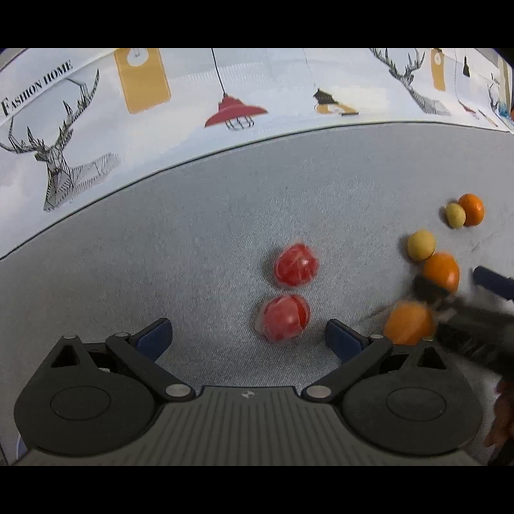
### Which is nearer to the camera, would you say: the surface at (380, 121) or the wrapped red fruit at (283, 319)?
The wrapped red fruit at (283, 319)

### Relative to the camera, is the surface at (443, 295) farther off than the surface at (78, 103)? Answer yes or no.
No

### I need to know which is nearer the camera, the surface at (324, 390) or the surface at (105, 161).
The surface at (324, 390)

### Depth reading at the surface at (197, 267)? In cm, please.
17.4 centimetres

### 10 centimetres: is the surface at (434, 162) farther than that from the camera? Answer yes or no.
Yes

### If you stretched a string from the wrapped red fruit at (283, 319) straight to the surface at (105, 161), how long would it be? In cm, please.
26.8 centimetres

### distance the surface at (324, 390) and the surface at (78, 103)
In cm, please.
38.0 centimetres

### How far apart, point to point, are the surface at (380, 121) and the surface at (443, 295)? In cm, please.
25.0 centimetres

